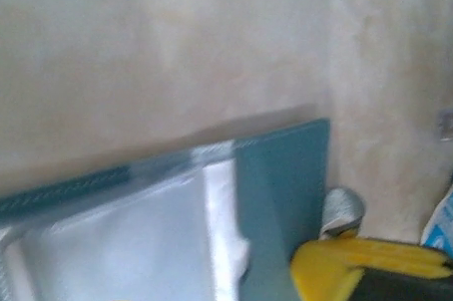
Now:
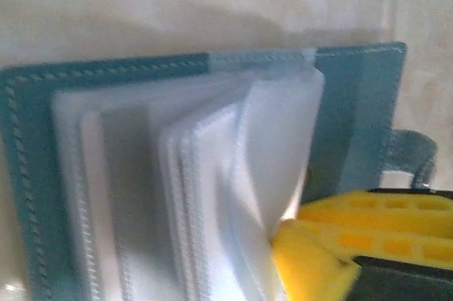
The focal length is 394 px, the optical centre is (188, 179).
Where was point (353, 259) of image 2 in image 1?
moved
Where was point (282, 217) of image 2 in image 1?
moved
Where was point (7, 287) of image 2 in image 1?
out of view
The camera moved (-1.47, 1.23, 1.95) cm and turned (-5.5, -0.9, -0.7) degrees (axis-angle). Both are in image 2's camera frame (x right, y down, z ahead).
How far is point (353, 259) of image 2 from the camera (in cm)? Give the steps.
Same point in image 1: it moved, so can't triangulate
Depth by eye ~ 11.5 cm
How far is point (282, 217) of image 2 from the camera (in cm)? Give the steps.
Same point in image 1: it moved, so can't triangulate
Depth by eye ~ 14.5 cm
